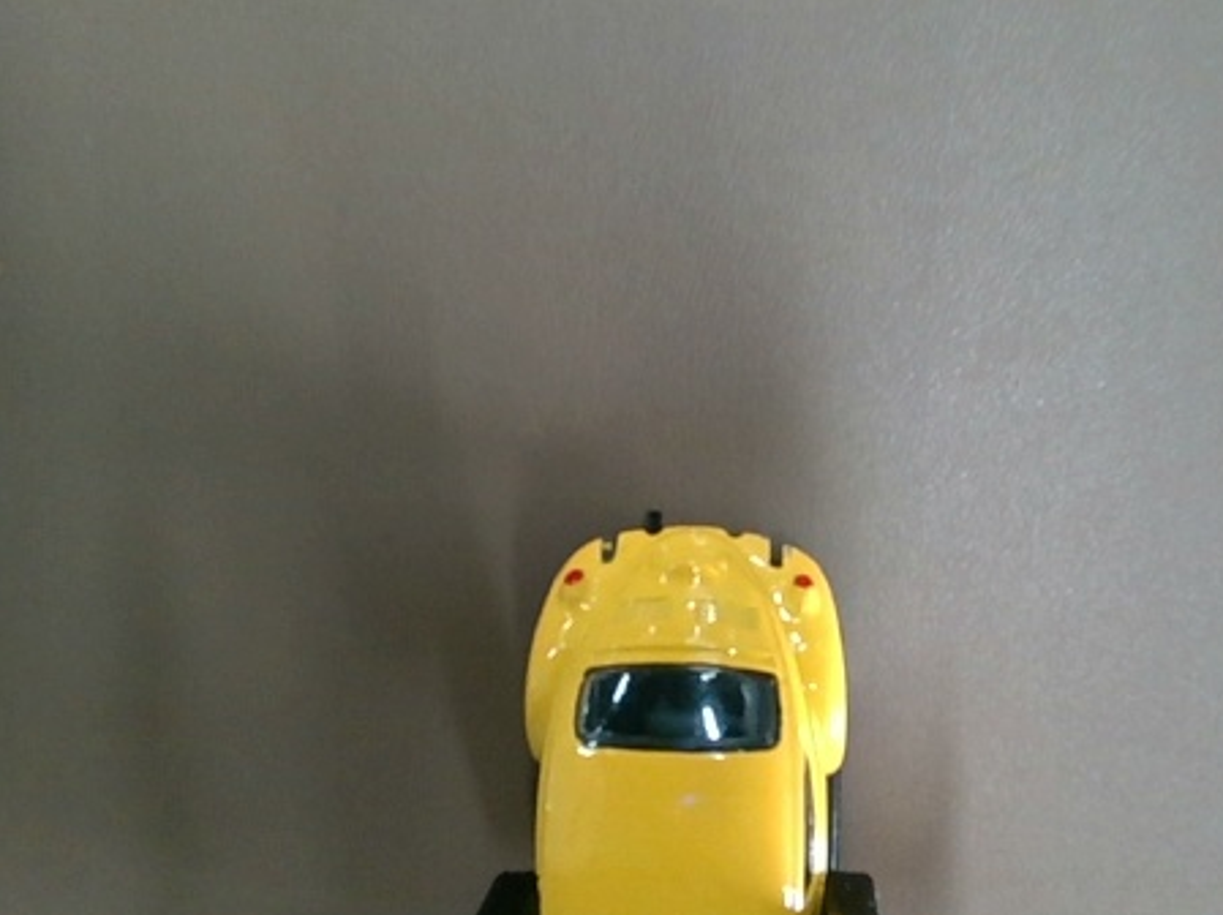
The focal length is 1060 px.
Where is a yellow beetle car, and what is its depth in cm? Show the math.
Location: (687, 676)
Edge pixels: (537, 844), (829, 844)
Size in the image = 829 - 537 = 292 px
Actual size ≈ 3.7 cm
Distance from the camera = focal length * actual size / size in the image = 1060 * 3.7 / 292 = 13.4 cm
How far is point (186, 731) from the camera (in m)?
0.165
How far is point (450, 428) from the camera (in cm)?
15.8
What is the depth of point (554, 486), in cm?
15.9
